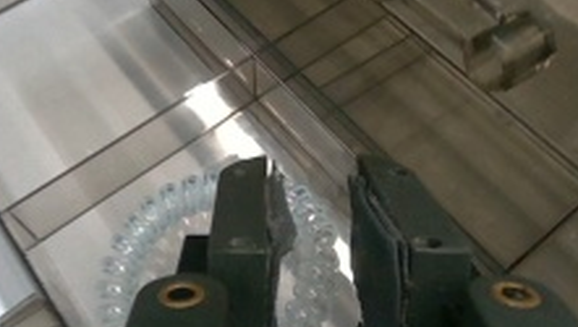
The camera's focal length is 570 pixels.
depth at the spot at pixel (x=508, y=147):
19 centimeters
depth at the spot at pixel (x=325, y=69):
20 centimeters
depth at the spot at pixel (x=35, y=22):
20 centimeters
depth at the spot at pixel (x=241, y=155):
18 centimeters
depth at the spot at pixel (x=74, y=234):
16 centimeters
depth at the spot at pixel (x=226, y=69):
19 centimeters
